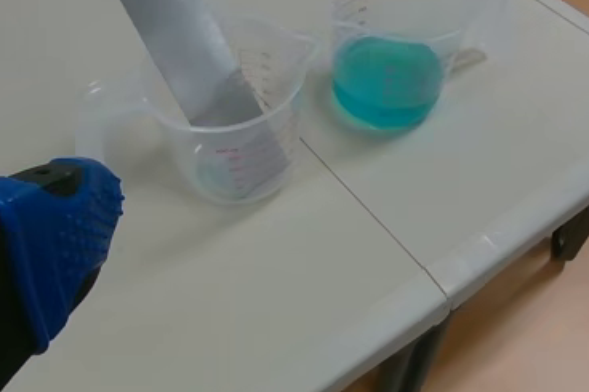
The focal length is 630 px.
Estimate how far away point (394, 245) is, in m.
0.38
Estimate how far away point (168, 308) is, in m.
0.35
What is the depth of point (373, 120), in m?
0.43
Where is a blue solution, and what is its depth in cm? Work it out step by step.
Position in the image: (389, 79)
Edges: (333, 83), (442, 83)
Size in pixels = 442 - 333 = 109 px
True size: about 7.3 cm
Distance = focal length * true size / size in pixels = 630 * 7.3 / 109 = 42.2 cm
